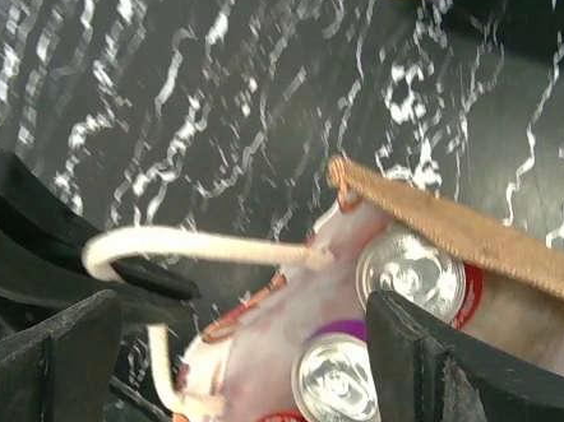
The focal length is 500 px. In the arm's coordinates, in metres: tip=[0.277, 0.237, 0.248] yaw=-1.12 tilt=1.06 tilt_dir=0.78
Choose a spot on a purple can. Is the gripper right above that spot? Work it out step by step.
Purple can: at (331, 378)
Where the gripper would land: (419, 291)
Gap right in the image ≈ -0.022 m
Gap up in the image ≈ -0.044 m
Image right, in the arm's axes = (cos(yaw), sin(yaw)) = (cos(-1.12), sin(-1.12)) = (0.436, -0.900)
Image up, in the arm's axes = (-sin(yaw), cos(yaw)) = (0.900, 0.436)
Move = gap right * image right + gap up * image up = -0.022 * (0.436, -0.900) + (-0.044) * (0.900, 0.436) = (-0.049, 0.001) m
Goal = tip + move = (0.277, 0.237) + (-0.049, 0.001) = (0.228, 0.238) m
Distance to move = sqrt((-0.049)^2 + 0.001^2) = 0.049 m
Lined up (within 0.02 m)? 0.049 >= 0.02, so no
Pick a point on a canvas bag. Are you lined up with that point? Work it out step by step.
Canvas bag: at (546, 307)
Where the gripper would land: (419, 291)
Gap right in the image ≈ 0.079 m
Gap up in the image ≈ -0.011 m
Image right, in the arm's axes = (cos(yaw), sin(yaw)) = (cos(-1.12), sin(-1.12)) = (0.436, -0.900)
Image up, in the arm's axes = (-sin(yaw), cos(yaw)) = (0.900, 0.436)
Move = gap right * image right + gap up * image up = 0.079 * (0.436, -0.900) + (-0.011) * (0.900, 0.436) = (0.025, -0.076) m
Goal = tip + move = (0.277, 0.237) + (0.025, -0.076) = (0.302, 0.161) m
Distance to move = sqrt(0.025^2 + (-0.076)^2) = 0.080 m
Lined up (within 0.02 m)? 0.080 >= 0.02, so no
